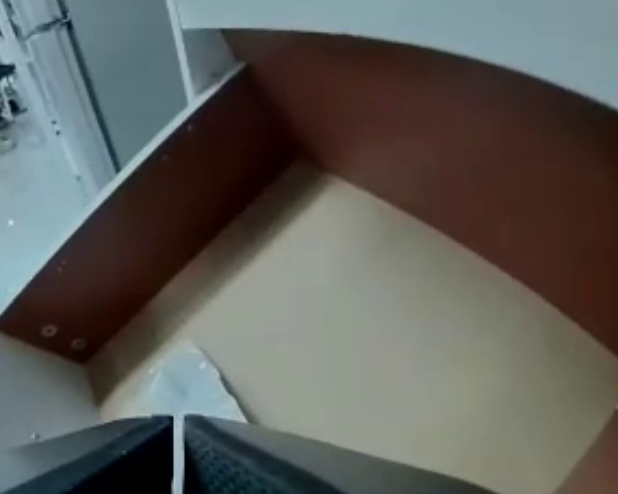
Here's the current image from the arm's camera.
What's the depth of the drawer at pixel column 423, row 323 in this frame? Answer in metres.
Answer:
0.197 m
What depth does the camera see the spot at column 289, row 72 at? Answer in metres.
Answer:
0.199 m
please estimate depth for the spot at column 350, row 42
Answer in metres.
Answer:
0.154 m
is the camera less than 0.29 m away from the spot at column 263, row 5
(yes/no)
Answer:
yes
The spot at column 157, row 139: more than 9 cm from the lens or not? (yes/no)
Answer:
yes
